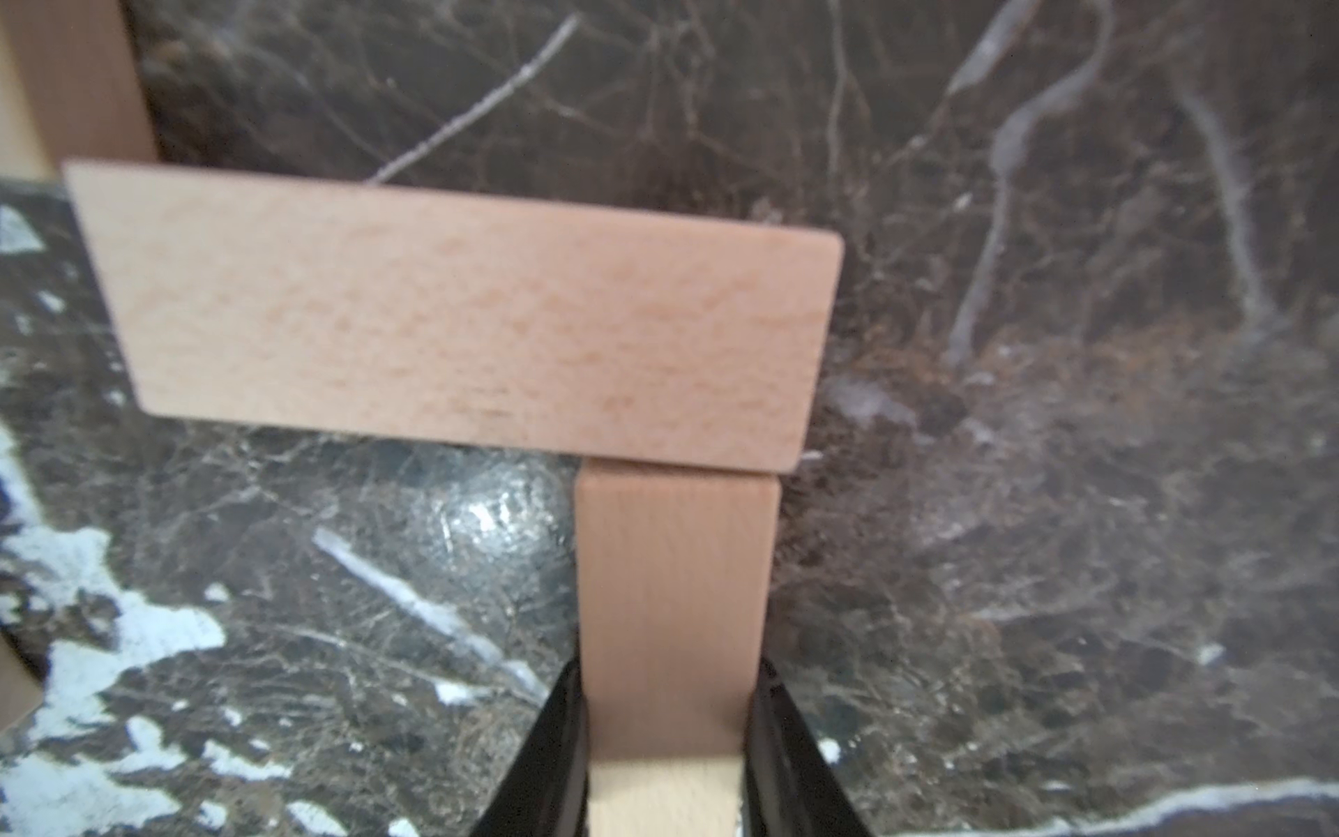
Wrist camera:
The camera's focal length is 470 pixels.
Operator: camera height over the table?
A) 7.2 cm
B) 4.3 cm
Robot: A
